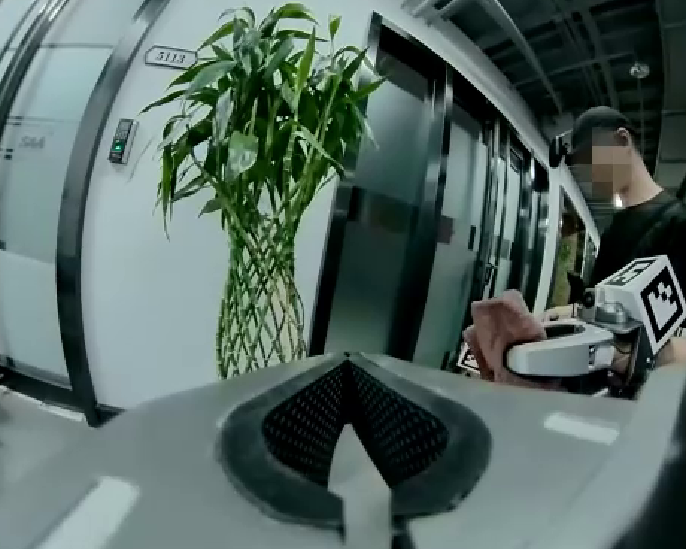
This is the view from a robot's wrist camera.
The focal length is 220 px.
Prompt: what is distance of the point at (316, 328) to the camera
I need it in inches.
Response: 45.8 in

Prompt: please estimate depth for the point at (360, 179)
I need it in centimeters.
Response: 117.4 cm

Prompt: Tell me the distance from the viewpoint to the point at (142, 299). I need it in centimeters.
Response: 77.5 cm

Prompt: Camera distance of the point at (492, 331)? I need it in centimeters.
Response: 18.6 cm

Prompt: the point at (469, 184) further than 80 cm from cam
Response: yes

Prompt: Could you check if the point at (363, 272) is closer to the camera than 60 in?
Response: yes

